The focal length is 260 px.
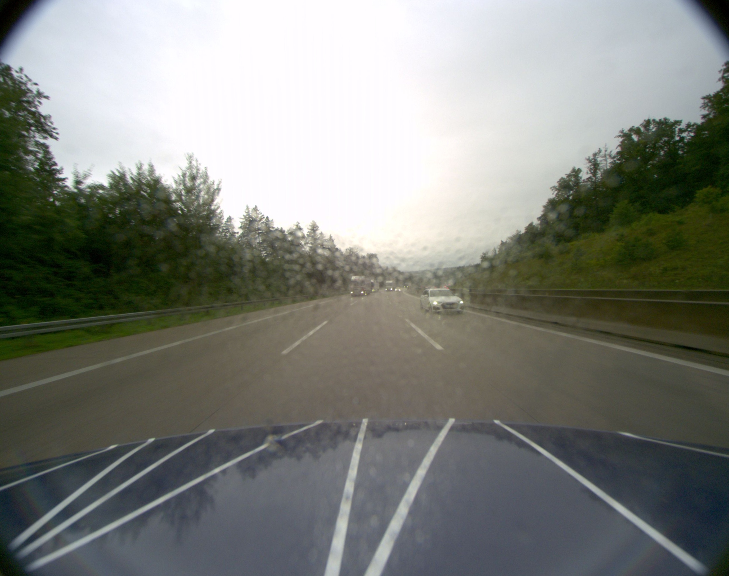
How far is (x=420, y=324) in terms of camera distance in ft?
37.4

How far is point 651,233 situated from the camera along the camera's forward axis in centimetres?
3647

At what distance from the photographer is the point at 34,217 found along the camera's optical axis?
33.2 feet

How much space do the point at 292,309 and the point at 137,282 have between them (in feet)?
32.6

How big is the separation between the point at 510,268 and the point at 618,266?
4167 centimetres

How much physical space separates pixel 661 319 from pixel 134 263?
79.4 feet

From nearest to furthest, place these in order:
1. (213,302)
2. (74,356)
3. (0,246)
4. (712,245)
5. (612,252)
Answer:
(74,356)
(0,246)
(213,302)
(712,245)
(612,252)

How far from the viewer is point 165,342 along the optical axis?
879 centimetres

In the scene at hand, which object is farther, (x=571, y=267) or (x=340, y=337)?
(x=571, y=267)

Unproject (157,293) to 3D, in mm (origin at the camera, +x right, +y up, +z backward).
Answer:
(-13849, -167, -16992)

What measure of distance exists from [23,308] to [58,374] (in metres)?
8.98

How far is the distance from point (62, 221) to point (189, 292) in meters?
9.03

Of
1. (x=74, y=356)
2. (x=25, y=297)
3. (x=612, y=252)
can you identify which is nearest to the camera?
(x=74, y=356)

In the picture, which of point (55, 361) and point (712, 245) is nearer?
point (55, 361)

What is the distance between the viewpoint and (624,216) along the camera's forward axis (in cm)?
4083

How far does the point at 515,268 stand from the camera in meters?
71.8

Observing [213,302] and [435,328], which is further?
[213,302]

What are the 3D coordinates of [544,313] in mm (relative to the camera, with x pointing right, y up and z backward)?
(7069, -883, -10166)

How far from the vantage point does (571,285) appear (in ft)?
129

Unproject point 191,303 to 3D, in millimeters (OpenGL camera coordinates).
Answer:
(-12237, -858, -17992)

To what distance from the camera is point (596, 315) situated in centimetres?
778

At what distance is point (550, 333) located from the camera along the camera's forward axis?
8.82 m

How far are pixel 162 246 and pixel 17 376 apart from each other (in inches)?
550
